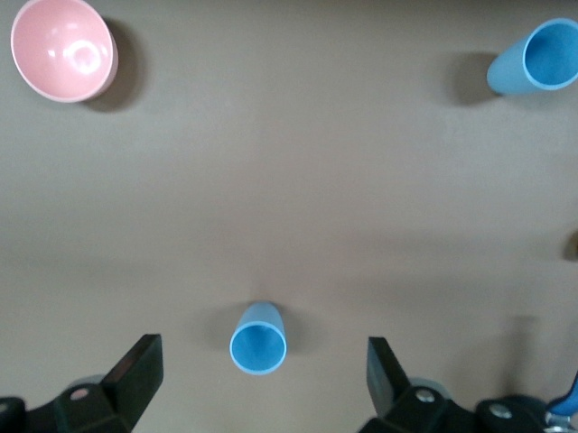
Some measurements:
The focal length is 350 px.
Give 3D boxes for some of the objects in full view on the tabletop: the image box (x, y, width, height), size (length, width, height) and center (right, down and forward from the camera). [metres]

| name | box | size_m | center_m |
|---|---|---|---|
| blue plastic cup | [229, 302, 58, 73] | [0.081, 0.077, 0.099] | [-0.044, 0.179, 0.541] |

